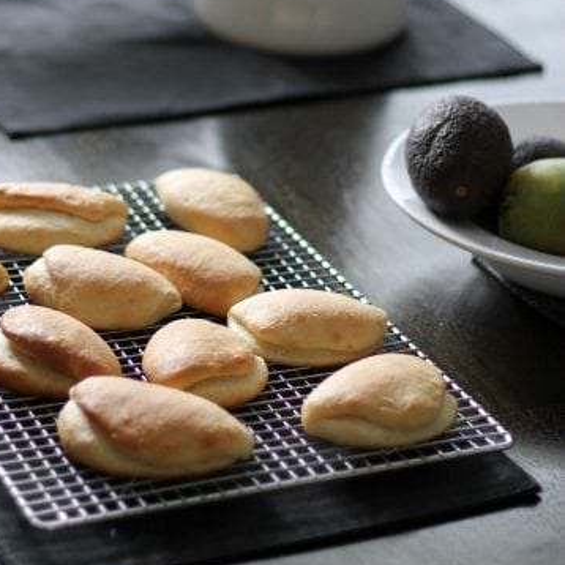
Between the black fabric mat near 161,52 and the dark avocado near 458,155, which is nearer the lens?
The closer one is the dark avocado.
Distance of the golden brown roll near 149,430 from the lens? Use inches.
Somewhere near 59.3 in.
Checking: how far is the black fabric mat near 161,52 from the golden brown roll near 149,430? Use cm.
I'd say 64.9 cm.
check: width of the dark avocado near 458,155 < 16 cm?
Yep.
